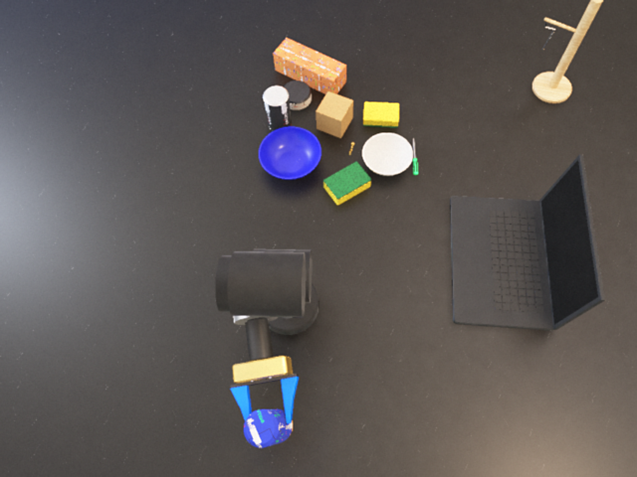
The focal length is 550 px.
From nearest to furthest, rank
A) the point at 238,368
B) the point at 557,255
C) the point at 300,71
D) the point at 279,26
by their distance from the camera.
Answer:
the point at 238,368, the point at 557,255, the point at 300,71, the point at 279,26

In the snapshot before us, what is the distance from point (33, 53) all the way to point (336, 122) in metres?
0.984

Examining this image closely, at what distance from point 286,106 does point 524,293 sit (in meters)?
0.757

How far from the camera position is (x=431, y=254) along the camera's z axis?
4.471ft

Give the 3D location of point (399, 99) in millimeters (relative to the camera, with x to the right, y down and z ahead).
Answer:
(231, -395, 1575)

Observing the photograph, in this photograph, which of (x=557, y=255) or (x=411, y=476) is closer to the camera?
(x=411, y=476)

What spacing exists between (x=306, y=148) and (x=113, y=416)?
811 mm

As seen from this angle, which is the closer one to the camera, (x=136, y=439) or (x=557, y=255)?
(x=136, y=439)

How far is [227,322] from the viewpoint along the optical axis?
1.302m

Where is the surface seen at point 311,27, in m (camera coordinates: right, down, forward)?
(-0.023, -0.653, 1.707)

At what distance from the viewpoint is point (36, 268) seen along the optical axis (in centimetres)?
137.6

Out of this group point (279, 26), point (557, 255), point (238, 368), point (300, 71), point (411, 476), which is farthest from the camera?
point (279, 26)

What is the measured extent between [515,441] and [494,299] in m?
0.314

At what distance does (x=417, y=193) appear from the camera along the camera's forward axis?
1440mm

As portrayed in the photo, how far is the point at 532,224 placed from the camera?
4.518 ft

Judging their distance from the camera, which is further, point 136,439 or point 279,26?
point 279,26

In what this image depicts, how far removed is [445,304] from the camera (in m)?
1.306

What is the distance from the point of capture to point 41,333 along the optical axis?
51.30 inches

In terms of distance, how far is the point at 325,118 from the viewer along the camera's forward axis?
1.476 meters

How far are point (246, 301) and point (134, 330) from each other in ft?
1.749

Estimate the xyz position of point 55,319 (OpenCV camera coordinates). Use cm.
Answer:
(-62.7, 19.3, 131.7)

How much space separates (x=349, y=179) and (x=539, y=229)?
48.9 cm

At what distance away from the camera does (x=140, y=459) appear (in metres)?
1.175
